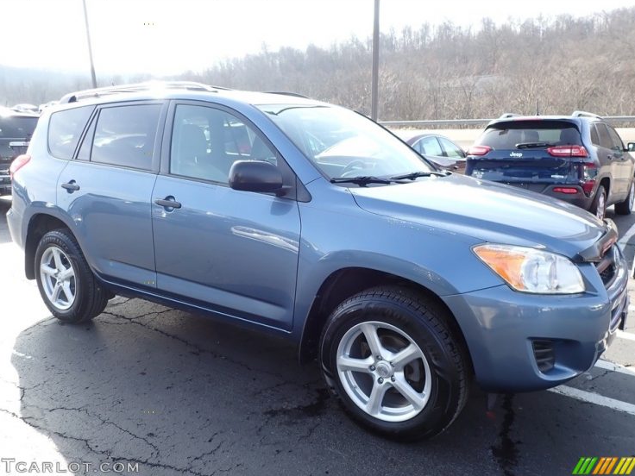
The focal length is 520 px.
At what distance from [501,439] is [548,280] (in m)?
0.97

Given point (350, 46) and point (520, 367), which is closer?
point (520, 367)

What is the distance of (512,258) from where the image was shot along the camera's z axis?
246 centimetres

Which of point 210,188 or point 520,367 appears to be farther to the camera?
point 210,188

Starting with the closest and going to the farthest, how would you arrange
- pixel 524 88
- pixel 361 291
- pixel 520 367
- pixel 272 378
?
pixel 520 367 → pixel 361 291 → pixel 272 378 → pixel 524 88

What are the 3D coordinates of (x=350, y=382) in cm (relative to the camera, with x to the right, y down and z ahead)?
(19, 81, 291)

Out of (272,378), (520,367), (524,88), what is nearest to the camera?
(520,367)

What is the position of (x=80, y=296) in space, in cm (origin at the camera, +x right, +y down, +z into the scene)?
(-193, 47, 423)

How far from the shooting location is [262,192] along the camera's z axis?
3.07 metres

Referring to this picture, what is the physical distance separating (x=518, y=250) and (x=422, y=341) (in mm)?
643

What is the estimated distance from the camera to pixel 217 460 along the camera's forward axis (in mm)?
2650

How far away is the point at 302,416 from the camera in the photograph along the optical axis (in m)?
3.06

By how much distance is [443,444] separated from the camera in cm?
279

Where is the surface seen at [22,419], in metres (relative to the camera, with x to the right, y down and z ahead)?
(-1.72, 1.06, 3.03)

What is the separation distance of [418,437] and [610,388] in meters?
1.52

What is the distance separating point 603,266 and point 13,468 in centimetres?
325

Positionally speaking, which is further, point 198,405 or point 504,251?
point 198,405

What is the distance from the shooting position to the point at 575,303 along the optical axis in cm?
244

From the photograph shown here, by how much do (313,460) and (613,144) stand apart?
305 inches

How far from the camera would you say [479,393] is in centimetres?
332

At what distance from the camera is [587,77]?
36018mm

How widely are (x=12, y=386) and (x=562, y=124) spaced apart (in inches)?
267

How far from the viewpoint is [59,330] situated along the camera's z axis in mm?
4327
